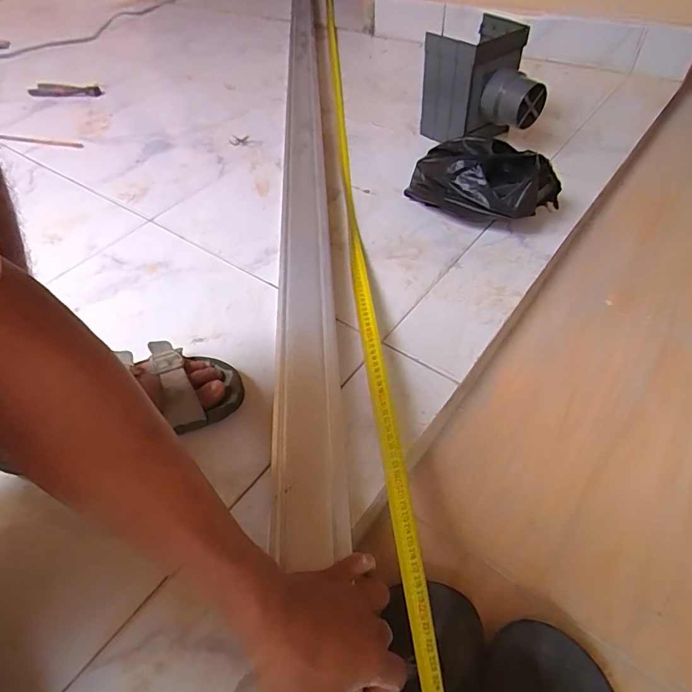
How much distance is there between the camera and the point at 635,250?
0.665 metres

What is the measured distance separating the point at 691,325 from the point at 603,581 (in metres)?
0.386

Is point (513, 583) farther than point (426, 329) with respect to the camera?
No

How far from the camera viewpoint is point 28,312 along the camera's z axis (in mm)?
228

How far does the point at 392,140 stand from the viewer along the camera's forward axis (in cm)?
88.4

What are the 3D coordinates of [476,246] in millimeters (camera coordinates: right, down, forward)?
(194, -148, 659)

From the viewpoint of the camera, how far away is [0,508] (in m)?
0.459

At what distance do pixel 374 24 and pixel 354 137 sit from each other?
535 mm

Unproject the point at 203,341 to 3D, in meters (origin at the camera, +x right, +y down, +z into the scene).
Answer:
(-0.188, -0.006, 0.583)

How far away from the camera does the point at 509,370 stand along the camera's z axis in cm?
55.0

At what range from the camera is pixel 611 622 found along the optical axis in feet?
1.250

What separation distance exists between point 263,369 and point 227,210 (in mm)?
375

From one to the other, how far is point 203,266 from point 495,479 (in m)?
0.504

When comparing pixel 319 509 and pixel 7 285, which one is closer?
pixel 7 285

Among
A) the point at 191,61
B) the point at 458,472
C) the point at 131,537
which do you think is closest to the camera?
the point at 131,537

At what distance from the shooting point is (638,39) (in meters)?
0.907

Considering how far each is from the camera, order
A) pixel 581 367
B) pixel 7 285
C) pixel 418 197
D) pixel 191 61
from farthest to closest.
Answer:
pixel 191 61
pixel 418 197
pixel 581 367
pixel 7 285

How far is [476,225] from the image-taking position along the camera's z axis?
0.678 metres

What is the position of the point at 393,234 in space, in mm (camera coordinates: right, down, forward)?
(74, -175, 690)

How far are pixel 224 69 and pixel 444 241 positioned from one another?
0.903 metres

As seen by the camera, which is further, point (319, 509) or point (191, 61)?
point (191, 61)

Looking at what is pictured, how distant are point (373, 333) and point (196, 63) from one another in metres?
1.091

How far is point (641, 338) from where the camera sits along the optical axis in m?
0.571
